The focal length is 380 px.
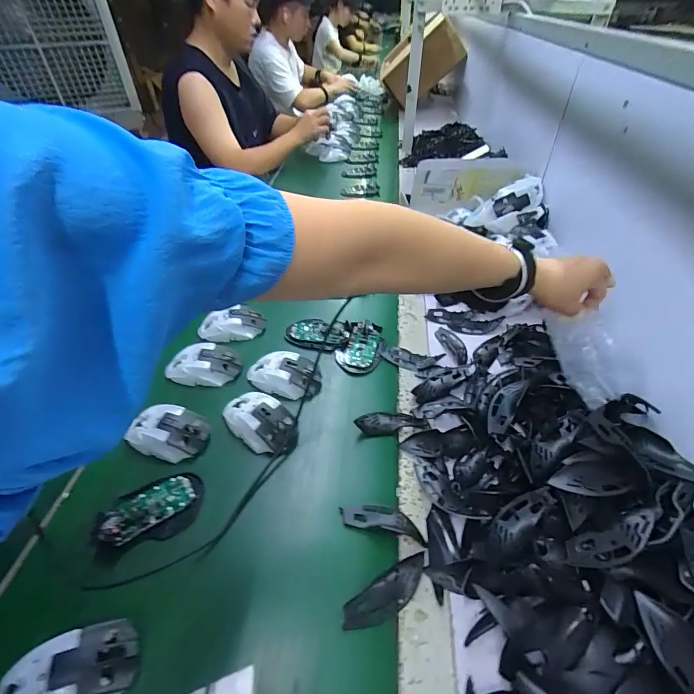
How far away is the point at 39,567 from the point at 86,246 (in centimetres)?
50.6

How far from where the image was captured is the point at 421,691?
33.6 cm

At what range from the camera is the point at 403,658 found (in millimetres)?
351

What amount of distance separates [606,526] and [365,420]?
0.285 metres

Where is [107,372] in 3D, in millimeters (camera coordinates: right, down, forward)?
(-122, 13, 194)

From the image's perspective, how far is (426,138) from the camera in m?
1.371

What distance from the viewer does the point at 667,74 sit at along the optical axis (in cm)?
46.2

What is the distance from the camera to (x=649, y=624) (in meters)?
0.310

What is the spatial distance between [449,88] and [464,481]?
2.443 m

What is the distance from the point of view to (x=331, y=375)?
0.608 meters

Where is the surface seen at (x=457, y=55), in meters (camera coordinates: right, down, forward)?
(0.484, -1.281, 1.680)

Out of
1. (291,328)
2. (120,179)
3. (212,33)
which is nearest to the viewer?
(120,179)

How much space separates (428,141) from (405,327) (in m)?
0.976

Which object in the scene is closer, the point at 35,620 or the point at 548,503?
the point at 548,503

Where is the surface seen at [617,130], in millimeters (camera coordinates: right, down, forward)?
(398, -319, 562)

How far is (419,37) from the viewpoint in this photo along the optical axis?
1.185 meters

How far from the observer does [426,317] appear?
2.327ft

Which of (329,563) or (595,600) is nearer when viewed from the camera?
(595,600)

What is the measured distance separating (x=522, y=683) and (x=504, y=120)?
146.2 cm

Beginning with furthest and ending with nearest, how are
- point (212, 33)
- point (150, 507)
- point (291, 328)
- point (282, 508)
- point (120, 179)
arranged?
point (212, 33) → point (291, 328) → point (282, 508) → point (150, 507) → point (120, 179)

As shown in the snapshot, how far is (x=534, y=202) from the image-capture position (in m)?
0.737

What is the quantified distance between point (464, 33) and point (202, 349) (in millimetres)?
1678

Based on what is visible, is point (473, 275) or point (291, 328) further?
point (291, 328)
